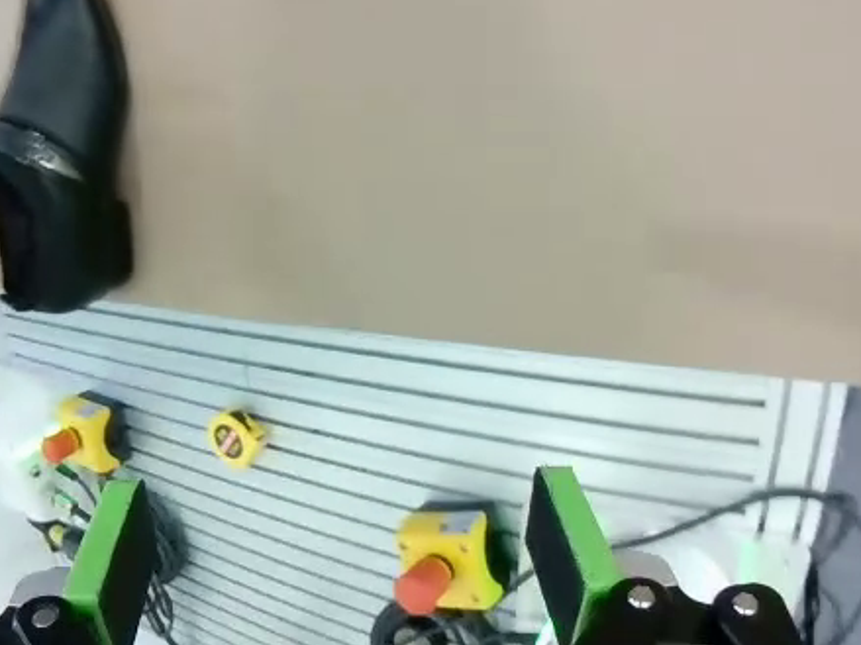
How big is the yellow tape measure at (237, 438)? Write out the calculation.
Actual size ≈ 6.0 cm
Edge pixels: (212, 419), (258, 454)
Apparent size = √((258 − 212)² + (454 − 419)²) = 58 px
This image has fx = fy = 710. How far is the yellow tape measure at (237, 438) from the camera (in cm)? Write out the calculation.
Distance = focal length × actual size / apparent size = 710 × 6.0 / 58 = 73.4 cm
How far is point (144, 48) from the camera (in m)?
0.475
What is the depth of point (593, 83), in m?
0.321
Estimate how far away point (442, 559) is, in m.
0.550
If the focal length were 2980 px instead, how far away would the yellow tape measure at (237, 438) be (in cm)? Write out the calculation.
Distance = focal length × actual size / apparent size = 2980 × 6.0 / 58 = 308.3 cm
